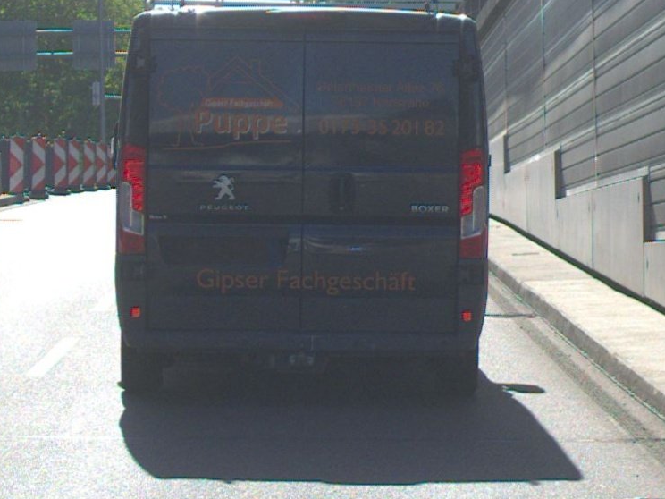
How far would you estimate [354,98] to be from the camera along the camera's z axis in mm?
16038

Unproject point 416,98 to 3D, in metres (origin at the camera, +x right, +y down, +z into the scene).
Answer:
(0.44, -0.78, 16.06)

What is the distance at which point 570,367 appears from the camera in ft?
65.5

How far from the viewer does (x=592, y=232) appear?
29.6m

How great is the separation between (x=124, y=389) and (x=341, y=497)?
16.6 ft

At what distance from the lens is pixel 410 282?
52.7 feet

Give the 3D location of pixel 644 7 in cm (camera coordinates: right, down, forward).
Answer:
(253, -194, 2471)

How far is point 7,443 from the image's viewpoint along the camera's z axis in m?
14.8

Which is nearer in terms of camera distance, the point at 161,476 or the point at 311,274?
the point at 161,476

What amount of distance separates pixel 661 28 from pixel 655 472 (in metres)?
10.2

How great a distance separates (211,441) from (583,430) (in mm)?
1997

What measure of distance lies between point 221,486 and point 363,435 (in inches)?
90.9

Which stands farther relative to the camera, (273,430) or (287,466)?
(273,430)

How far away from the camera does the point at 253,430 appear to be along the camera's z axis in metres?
15.5

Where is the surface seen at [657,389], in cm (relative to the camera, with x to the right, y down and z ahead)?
(187, 80, 1763)

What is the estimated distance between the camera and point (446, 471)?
13782 mm

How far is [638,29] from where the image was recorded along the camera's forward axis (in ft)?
83.4

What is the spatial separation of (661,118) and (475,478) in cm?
1056

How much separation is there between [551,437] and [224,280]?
1966 mm

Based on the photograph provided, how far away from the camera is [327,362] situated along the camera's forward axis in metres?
16.0
